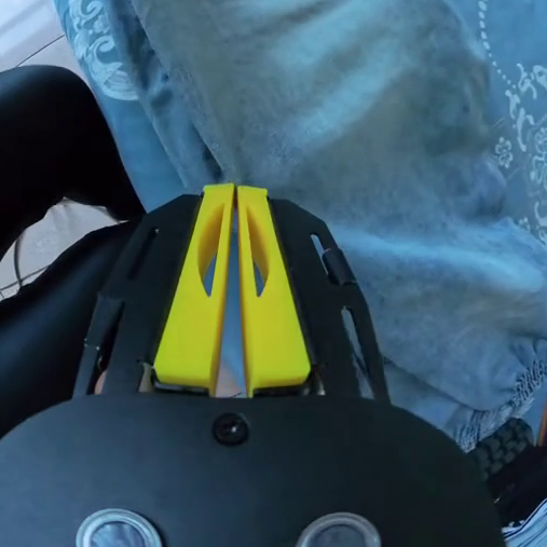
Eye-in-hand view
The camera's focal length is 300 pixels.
The point at (x=288, y=423) is at a depth of 2.1 in.
Between the point at (x=284, y=65) and the point at (x=481, y=42), the one lying at greater depth is the point at (x=481, y=42).
Of the point at (x=175, y=323) and the point at (x=165, y=83), the more distant from the viewpoint is the point at (x=165, y=83).
The z-distance from the camera to the point at (x=293, y=81) is 8.9 in.
The point at (x=380, y=32) has a depth from the camera of 8.8 in.
